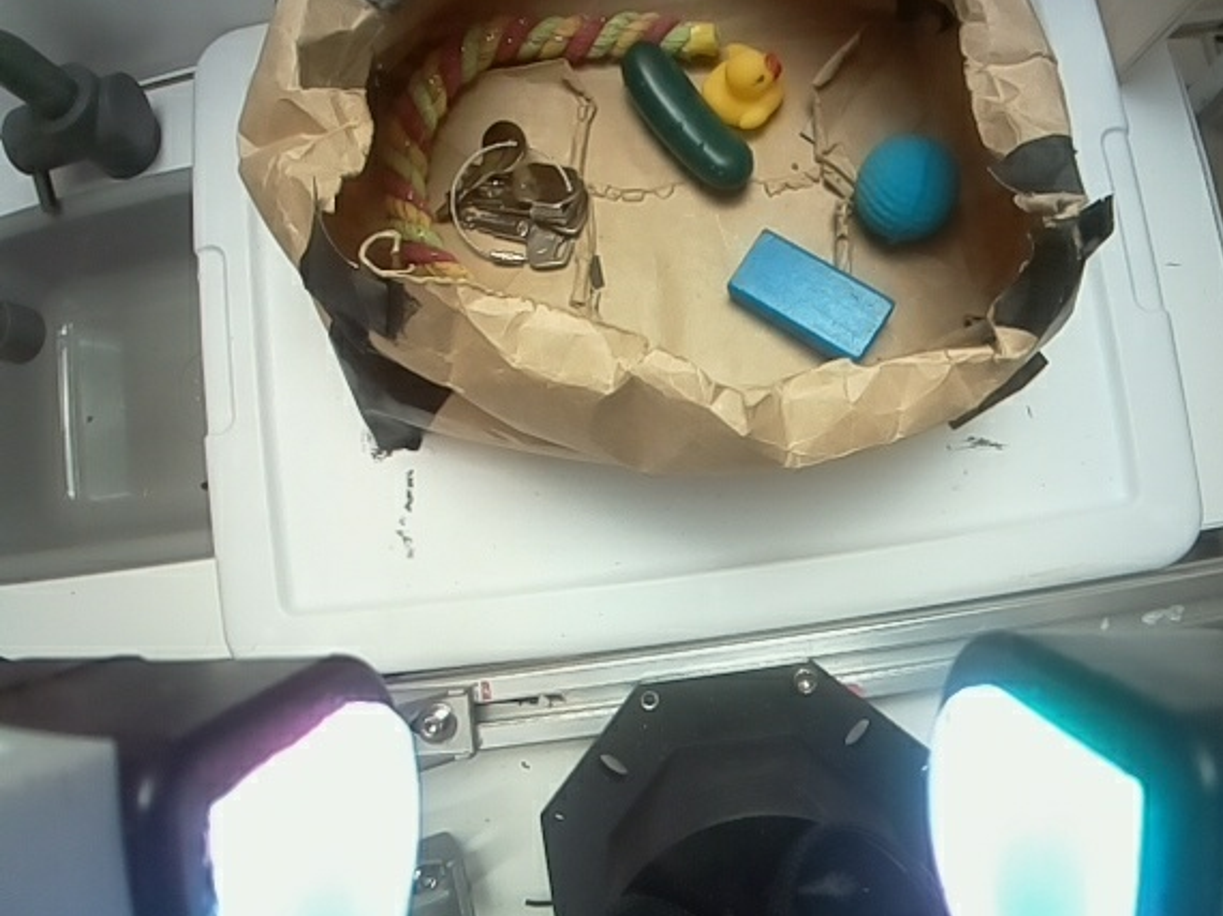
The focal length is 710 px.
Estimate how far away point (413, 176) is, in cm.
28.8
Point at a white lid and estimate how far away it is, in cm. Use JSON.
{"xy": [644, 548], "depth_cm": 28.3}
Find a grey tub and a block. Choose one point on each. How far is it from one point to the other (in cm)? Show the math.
Grey tub: pixel (106, 421), depth ≈ 29.2 cm
Block: pixel (809, 294), depth ≈ 27.6 cm
Difference in the image plane ≈ 30.2 cm
Depth difference = 29.2 - 27.6 = 1.6 cm
Straight-line distance = √(difference in the image plane² + depth difference²) = √(30.2² + 1.6²) = 30.2 cm
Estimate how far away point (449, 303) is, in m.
0.18
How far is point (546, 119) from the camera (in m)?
0.30
